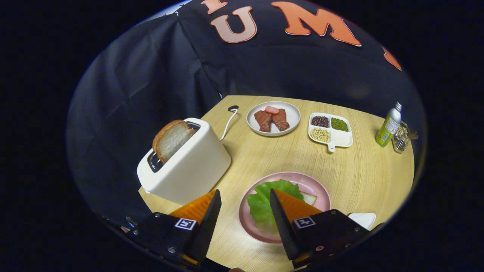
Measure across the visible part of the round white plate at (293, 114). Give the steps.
Actual size ≈ 21.5 cm
Opposite edges: (246, 118), (300, 118)
Apparent size = 300 - 246 = 54 px
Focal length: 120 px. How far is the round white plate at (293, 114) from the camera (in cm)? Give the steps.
Depth = focal length × actual size / apparent size = 120 × 21.5 / 54 = 47.8 cm
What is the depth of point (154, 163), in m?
0.217
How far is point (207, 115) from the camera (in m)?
0.655
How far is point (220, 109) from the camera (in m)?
0.671
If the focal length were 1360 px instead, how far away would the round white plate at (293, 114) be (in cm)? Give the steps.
Depth = focal length × actual size / apparent size = 1360 × 21.5 / 54 = 541.5 cm
